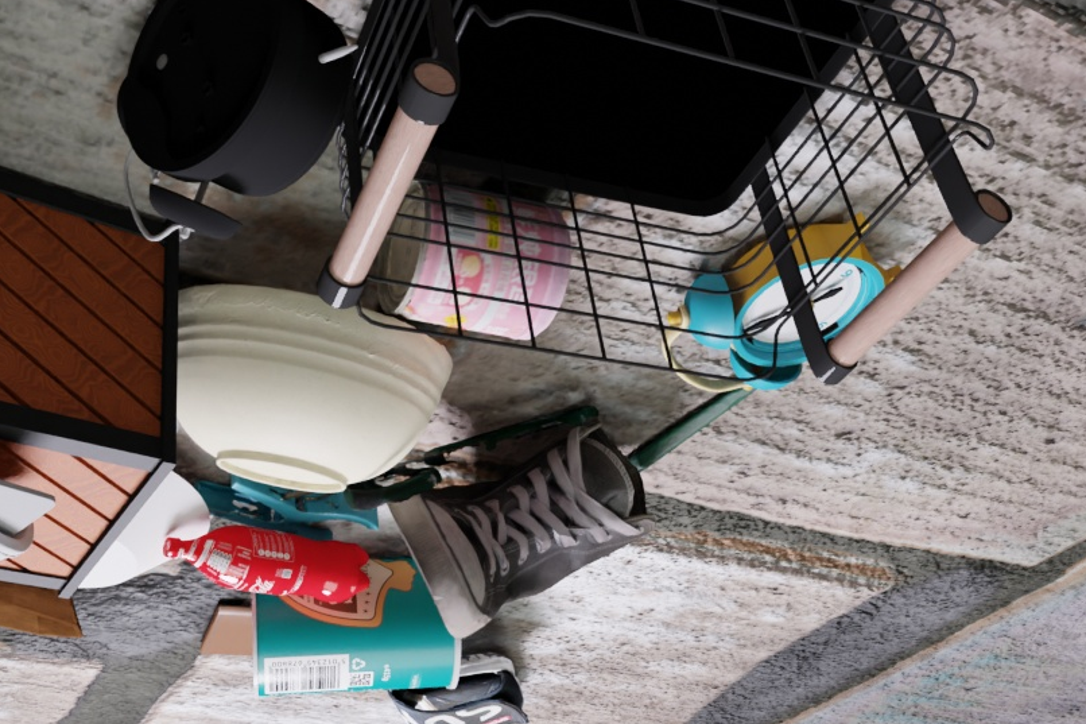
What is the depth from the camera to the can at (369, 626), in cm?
90.1
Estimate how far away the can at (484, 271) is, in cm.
59.4
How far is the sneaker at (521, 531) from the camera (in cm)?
73.4
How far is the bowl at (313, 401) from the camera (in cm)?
62.9
